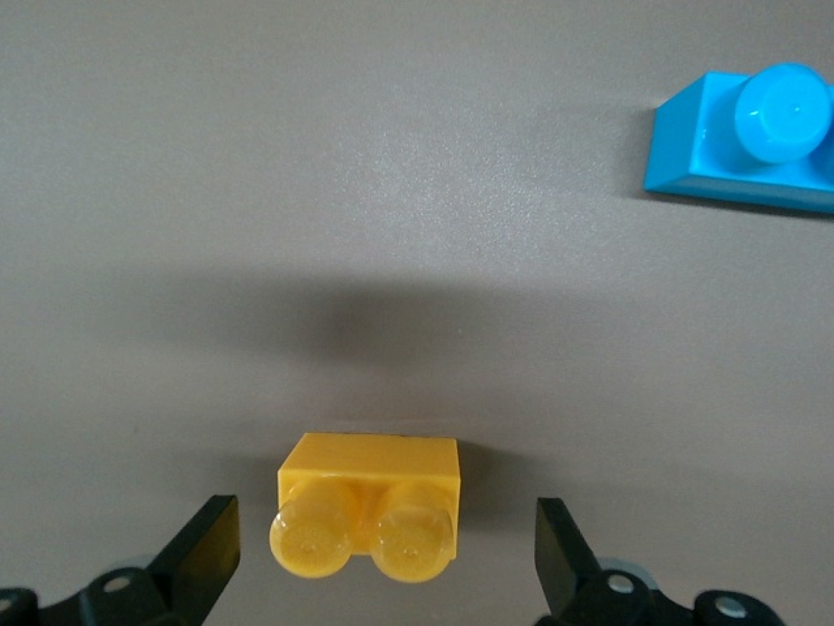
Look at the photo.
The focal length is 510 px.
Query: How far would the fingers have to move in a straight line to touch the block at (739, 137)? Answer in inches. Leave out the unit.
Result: 6.0
